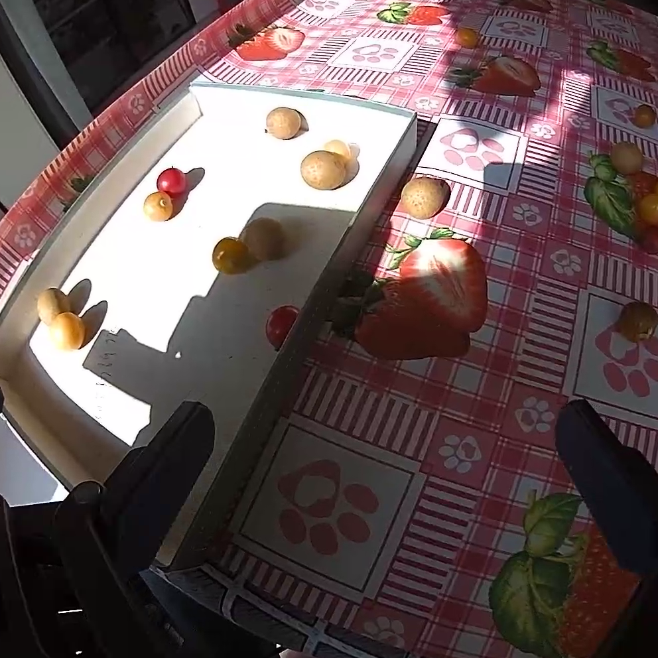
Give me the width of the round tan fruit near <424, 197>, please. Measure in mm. About 27 mm
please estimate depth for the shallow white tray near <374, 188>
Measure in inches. About 8.4 in
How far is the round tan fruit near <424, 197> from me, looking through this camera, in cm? About 22.4 cm
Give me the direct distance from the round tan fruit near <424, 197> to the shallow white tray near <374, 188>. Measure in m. About 0.030 m
